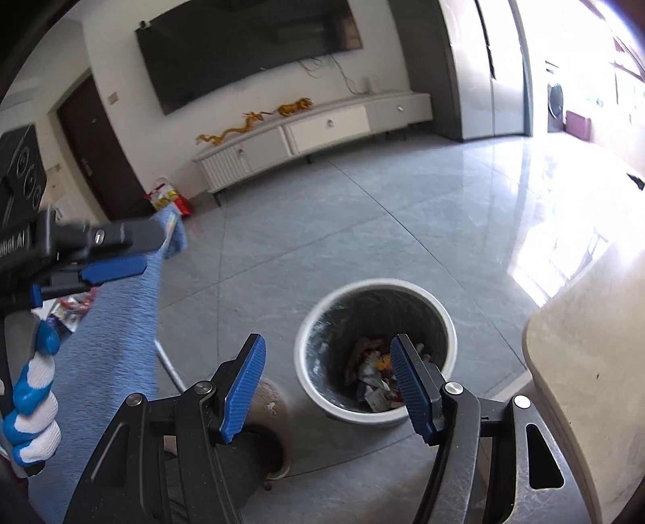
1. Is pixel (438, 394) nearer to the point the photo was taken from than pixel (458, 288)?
yes
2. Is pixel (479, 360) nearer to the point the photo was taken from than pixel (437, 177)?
yes
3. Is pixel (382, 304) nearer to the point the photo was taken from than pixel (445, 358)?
no
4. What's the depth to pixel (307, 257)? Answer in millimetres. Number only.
944
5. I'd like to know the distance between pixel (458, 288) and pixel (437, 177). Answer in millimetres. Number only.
764
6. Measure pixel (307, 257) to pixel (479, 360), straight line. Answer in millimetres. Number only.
688
